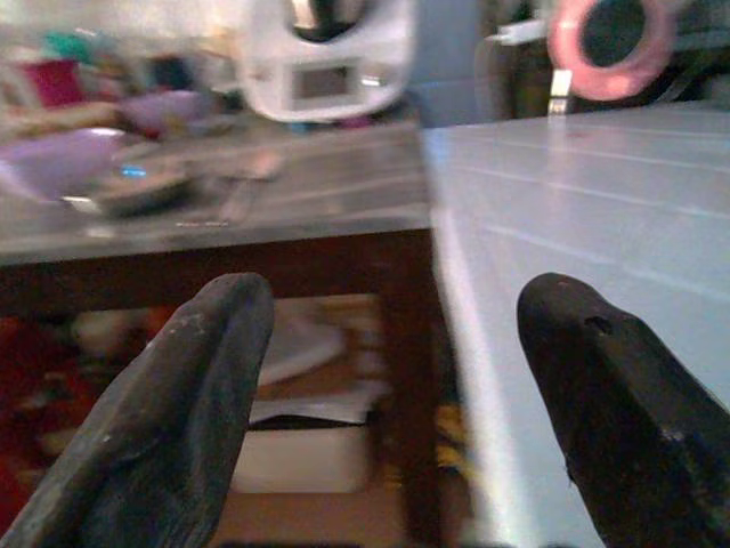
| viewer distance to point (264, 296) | 10.0cm |
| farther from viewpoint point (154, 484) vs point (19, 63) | point (19, 63) |
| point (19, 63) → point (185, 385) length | 109.1cm |
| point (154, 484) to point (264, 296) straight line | 4.8cm |
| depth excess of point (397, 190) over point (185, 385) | 39.3cm |
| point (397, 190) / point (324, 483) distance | 68.5cm |
